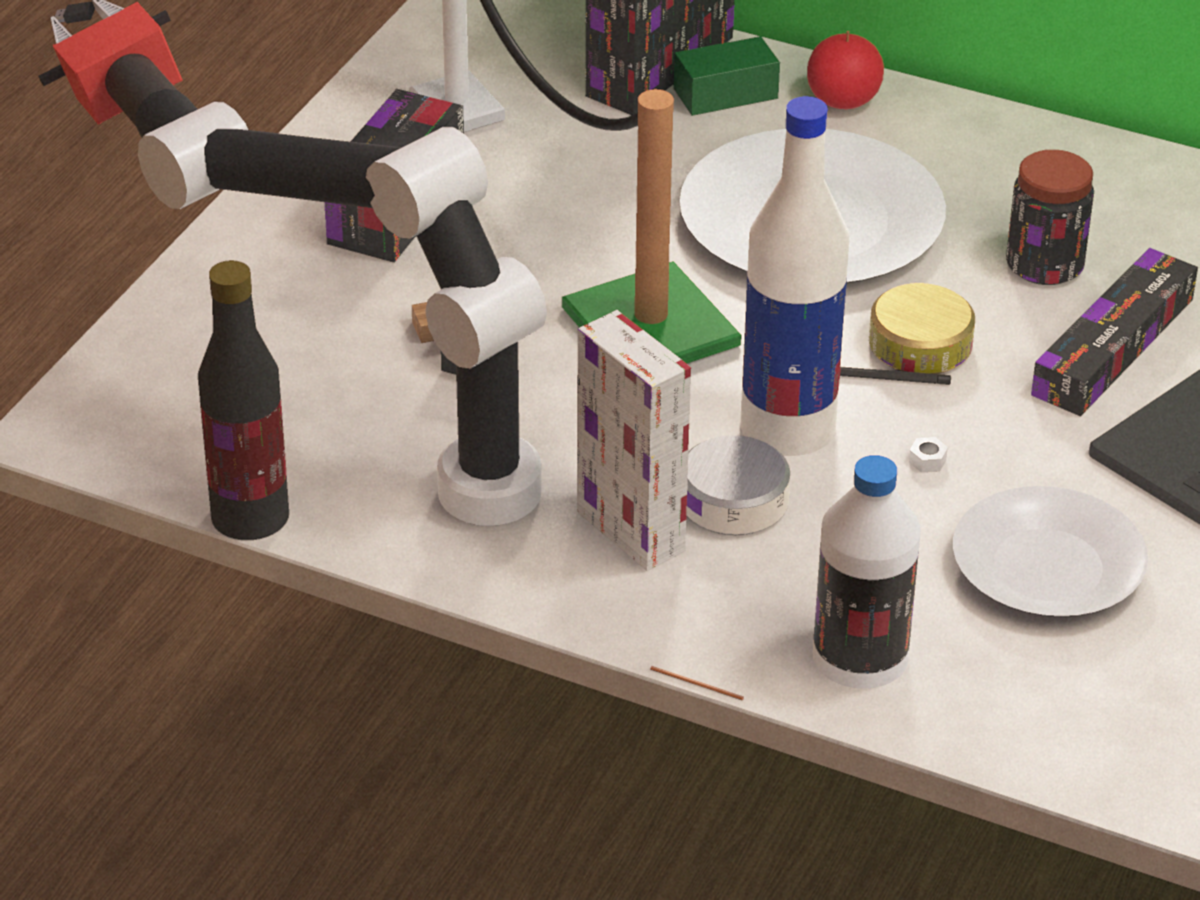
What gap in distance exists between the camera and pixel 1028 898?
3137 millimetres

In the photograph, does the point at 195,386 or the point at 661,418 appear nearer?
the point at 661,418

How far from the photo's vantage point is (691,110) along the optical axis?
2.845 metres

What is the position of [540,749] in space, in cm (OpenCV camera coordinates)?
(-6.2, 31.0, 329.0)

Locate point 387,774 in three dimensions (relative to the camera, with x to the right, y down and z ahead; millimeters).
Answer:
(-218, 333, 3261)

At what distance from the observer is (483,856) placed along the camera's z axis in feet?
10.416

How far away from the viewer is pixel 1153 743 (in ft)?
7.378

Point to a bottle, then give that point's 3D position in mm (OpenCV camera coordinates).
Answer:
[866, 580], at (186, 91, 2221)

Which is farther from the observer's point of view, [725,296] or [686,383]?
[725,296]

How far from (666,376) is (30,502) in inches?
58.27

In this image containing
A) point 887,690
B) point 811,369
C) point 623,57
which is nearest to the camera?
point 887,690

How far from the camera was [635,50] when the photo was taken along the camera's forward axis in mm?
2803

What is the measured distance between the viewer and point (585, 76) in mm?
2856

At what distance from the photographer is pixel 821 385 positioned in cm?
245.0

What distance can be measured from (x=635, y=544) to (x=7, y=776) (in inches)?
43.76

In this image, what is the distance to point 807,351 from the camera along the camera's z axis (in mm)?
2422

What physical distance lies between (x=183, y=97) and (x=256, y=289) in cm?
25.1

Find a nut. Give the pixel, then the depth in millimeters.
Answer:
[928, 454], 2489 millimeters

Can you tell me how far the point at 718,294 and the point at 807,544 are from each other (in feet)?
1.042
